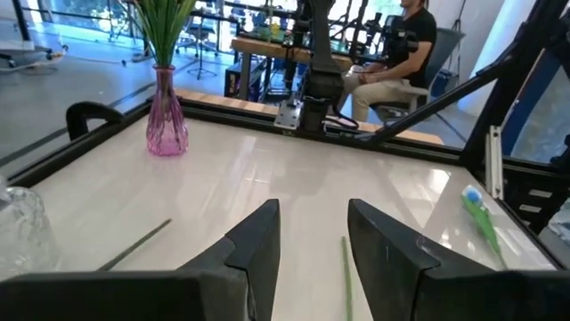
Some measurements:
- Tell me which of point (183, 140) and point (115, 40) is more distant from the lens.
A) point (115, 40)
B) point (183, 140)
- A
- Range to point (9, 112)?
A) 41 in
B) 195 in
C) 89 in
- C
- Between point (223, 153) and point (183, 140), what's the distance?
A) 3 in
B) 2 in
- A
